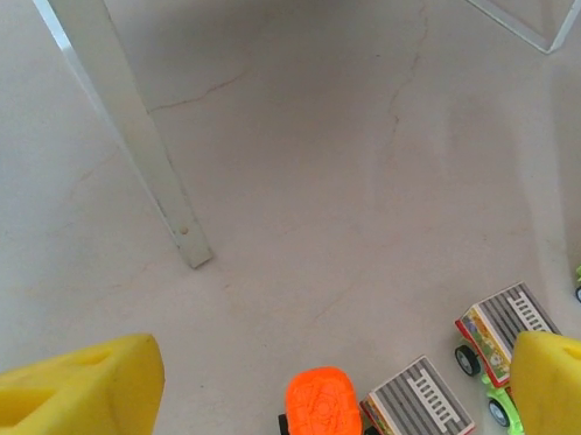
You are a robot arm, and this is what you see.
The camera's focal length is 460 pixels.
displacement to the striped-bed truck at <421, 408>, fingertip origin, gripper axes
You'd move 30 millimetres right, 65 millimetres down and 39 millimetres forward.
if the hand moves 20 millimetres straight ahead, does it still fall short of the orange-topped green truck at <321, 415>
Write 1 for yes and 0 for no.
1
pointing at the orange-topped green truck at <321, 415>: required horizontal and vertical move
I'd say 4 millimetres left and 66 millimetres down.
